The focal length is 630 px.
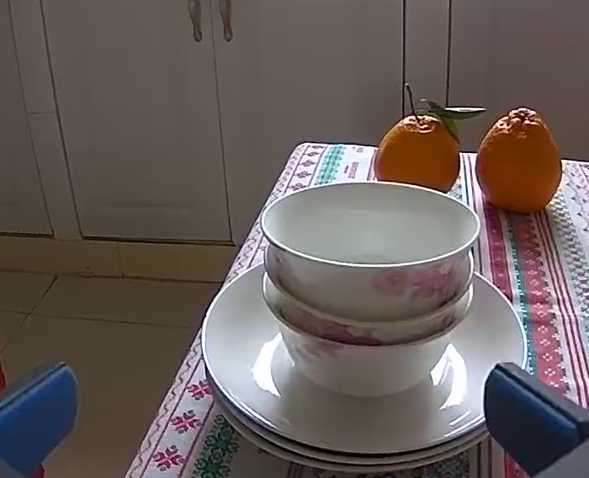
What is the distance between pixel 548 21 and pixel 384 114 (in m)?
0.377

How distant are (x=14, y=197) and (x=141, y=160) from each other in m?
0.372

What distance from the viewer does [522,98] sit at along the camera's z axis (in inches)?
45.68

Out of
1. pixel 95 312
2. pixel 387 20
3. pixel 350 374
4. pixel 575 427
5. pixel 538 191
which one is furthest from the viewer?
pixel 95 312

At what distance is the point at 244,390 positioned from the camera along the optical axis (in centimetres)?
31.8

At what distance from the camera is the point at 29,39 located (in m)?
1.221

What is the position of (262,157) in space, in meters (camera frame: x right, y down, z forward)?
(-0.066, -0.169, 1.298)

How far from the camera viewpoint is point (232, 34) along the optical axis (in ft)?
3.849

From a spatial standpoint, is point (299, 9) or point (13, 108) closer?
point (299, 9)

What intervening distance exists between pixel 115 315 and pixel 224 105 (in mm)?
535

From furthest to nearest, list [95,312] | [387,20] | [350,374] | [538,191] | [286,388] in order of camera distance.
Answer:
1. [95,312]
2. [387,20]
3. [538,191]
4. [286,388]
5. [350,374]

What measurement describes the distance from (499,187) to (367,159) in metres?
0.168

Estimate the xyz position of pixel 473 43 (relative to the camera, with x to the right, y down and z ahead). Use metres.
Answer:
(0.342, -0.370, 1.121)

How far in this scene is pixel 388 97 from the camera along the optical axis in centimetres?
120.0

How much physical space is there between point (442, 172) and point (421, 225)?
0.222m

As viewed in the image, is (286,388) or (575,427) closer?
(575,427)

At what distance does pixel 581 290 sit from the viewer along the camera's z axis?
0.444 metres

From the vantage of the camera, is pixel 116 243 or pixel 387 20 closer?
pixel 387 20

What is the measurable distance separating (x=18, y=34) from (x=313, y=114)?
663 millimetres

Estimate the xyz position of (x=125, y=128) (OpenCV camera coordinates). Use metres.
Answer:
(-0.363, -0.237, 1.302)

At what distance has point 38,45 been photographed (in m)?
1.224

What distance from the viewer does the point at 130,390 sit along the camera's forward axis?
1183 mm

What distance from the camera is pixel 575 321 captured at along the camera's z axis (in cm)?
41.2
